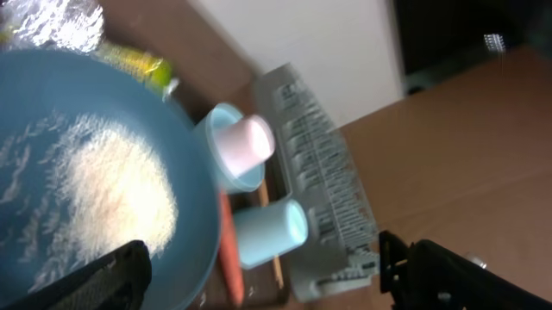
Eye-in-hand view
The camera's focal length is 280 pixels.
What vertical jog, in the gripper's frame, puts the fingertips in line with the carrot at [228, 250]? Shift 15.9 cm down.
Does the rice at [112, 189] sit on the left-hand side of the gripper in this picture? yes
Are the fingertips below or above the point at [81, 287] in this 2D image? The fingertips appear above the point at [81, 287] in the 2D image.
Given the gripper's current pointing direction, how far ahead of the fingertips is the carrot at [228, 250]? 16.2 cm forward.
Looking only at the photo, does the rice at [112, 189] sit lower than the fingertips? No.
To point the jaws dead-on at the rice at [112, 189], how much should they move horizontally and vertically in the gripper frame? Shift 13.7 cm left and 5.5 cm down.
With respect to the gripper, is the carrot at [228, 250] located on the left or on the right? For the carrot at [228, 250], it's left.
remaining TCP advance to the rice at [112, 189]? Around 12.4 cm to go.
